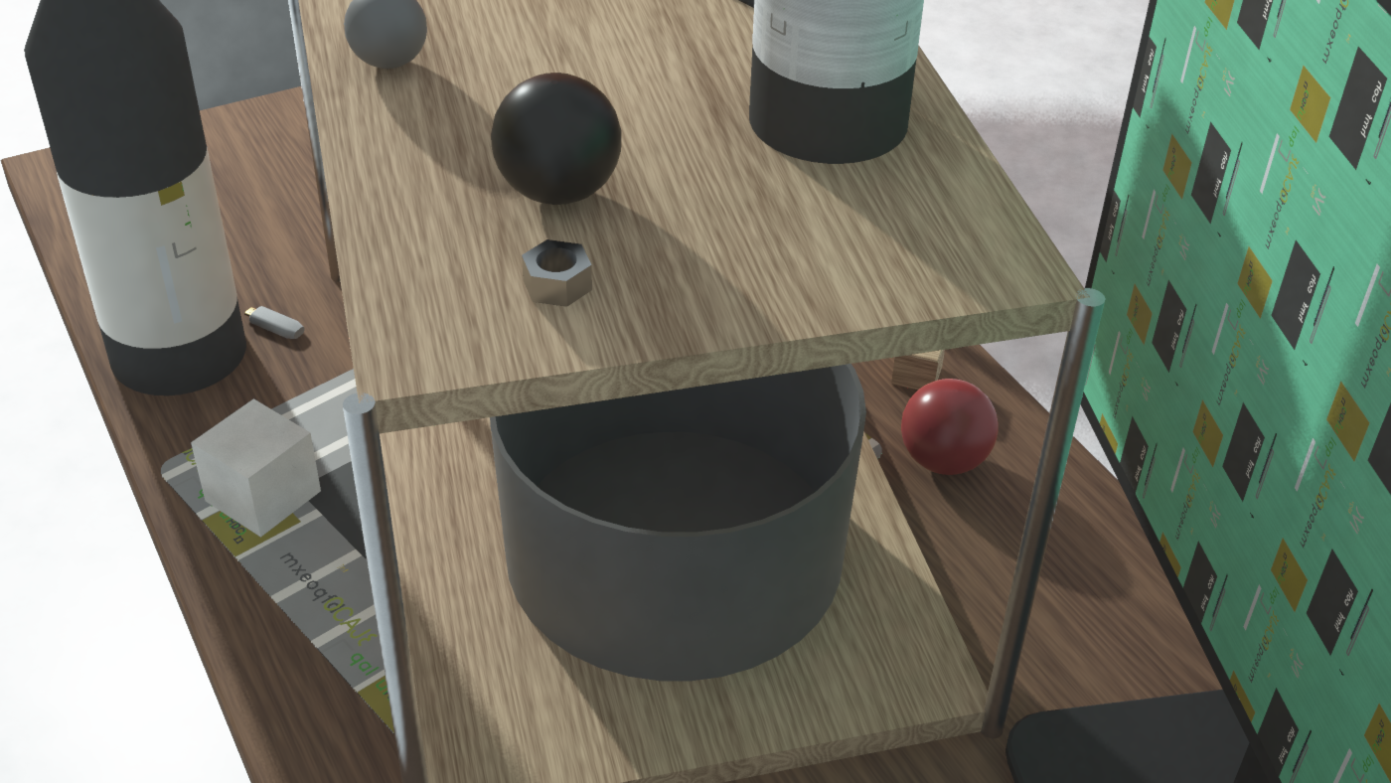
The spot at pixel (x=1005, y=46) is how far from the ball at (x=386, y=31)? [inches] No need to be exact. 81
I want the depth gap: how far behind the cube at (x=256, y=467) is the plug at (x=275, y=322)? [inches] No need to be exact. 6
Is the spot at pixel (x=1005, y=46) less than 83 inches out from the lens? Return a boolean. false
How much distance separates the camera from the spot at pixel (x=1005, y=588)? [inches] No need to be exact. 38
Please give distance of the cube at (x=256, y=467) from the pot at (x=683, y=485). [inches] No need to be exact. 10
What distance separates the spot at pixel (x=1293, y=151) from the camera? [inches] No need to be exact. 27
The ball at (x=386, y=31): more than 60 inches from the lens or not? Return a boolean. false
What is the direct line distance between the spot at pixel (x=1215, y=6) and the plug at (x=275, y=322)? [inches] No need to be exact. 26
